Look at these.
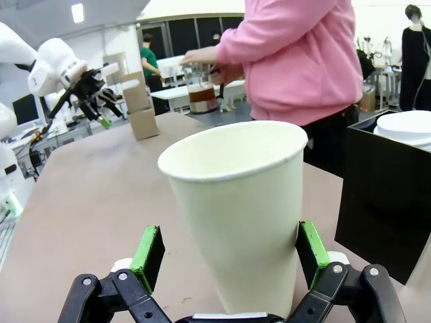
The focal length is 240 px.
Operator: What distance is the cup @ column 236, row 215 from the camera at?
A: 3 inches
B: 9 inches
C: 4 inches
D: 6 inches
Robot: C
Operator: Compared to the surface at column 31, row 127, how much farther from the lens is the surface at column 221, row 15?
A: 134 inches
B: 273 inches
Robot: A
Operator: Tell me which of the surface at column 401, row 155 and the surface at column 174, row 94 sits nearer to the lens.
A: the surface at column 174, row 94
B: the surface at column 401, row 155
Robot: B
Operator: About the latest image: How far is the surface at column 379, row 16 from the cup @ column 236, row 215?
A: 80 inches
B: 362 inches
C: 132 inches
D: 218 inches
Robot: D
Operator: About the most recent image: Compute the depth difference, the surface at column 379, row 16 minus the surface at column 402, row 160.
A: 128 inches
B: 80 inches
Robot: A
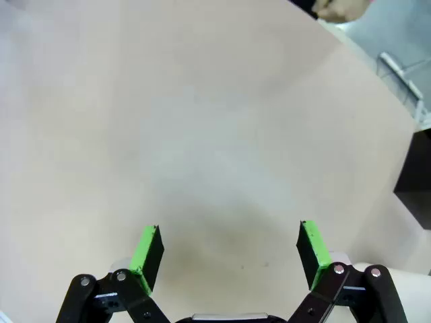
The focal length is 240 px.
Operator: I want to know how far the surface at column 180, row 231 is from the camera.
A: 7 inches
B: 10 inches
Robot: B
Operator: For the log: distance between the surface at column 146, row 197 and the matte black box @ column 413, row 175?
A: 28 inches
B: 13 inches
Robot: B
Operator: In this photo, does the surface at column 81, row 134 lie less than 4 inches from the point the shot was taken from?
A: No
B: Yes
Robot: A
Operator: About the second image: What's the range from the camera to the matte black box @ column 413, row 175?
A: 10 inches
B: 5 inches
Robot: A
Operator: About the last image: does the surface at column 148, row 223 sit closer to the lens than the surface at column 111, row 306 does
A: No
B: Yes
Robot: A
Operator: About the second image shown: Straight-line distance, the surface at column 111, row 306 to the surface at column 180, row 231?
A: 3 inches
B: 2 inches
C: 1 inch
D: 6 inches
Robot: D
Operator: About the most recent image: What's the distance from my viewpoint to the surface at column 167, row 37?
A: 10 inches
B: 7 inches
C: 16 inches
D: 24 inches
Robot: A
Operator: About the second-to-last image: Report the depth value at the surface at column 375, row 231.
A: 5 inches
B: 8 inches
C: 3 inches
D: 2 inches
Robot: B
